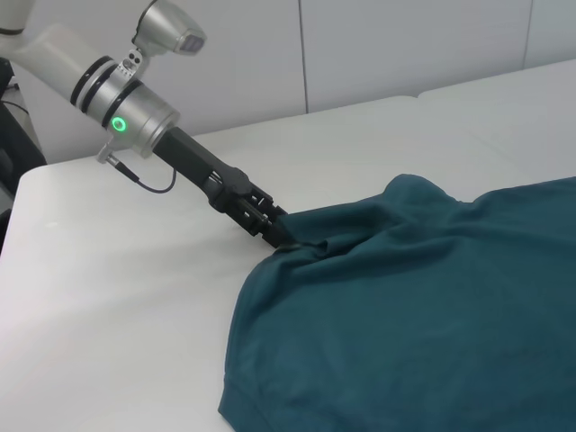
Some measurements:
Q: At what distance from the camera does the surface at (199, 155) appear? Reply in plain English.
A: Along the camera's viewing axis, the surface at (199, 155) is 511 mm out.
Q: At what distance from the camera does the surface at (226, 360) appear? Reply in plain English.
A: Along the camera's viewing axis, the surface at (226, 360) is 428 mm out.
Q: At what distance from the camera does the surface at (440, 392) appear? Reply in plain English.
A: Along the camera's viewing axis, the surface at (440, 392) is 380 mm out.
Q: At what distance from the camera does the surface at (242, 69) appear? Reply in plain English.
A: Along the camera's viewing axis, the surface at (242, 69) is 812 mm out.
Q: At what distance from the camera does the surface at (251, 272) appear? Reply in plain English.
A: Along the camera's viewing axis, the surface at (251, 272) is 514 mm out.
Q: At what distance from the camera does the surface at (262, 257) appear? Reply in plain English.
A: Along the camera's viewing axis, the surface at (262, 257) is 545 mm out.
